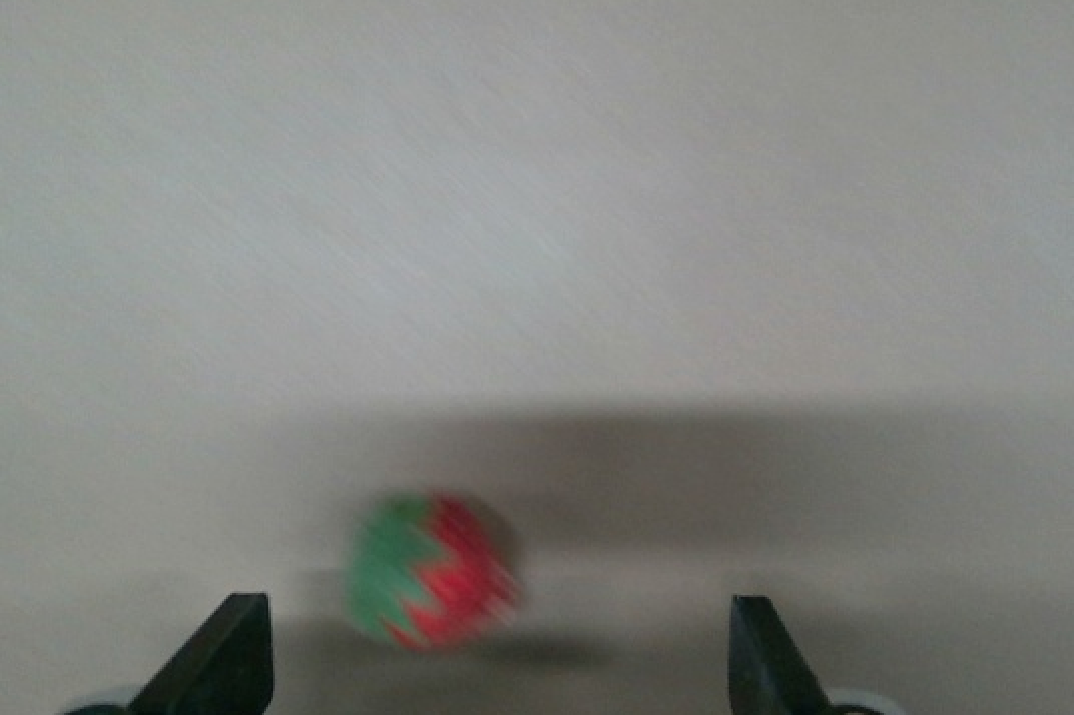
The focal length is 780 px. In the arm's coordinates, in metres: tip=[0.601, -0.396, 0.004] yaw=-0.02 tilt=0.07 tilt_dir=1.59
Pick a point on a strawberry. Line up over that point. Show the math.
Strawberry: at (431, 569)
Going straight down, the gripper lands at: (504, 604)
Offset right in the picture ≈ -0.014 m
Offset up in the picture ≈ 0.011 m
Picture right, in the arm's axes = (cos(yaw), sin(yaw)) = (cos(-0.02), sin(-0.02)) = (1.000, -0.020)
Picture up, in the arm's axes = (-sin(yaw), cos(yaw)) = (0.020, 1.000)
Move = offset right × picture right + offset up × picture up = -0.014 × (1.000, -0.020) + 0.011 × (0.020, 1.000) = (-0.014, 0.011) m
Goal = tip + move = (0.601, -0.396) + (-0.014, 0.011) = (0.587, -0.385) m
Distance to move = √((-0.014)² + 0.011²) = 0.018 m
Already lined up (within 0.02 m)? 0.018 < 0.02, so yes
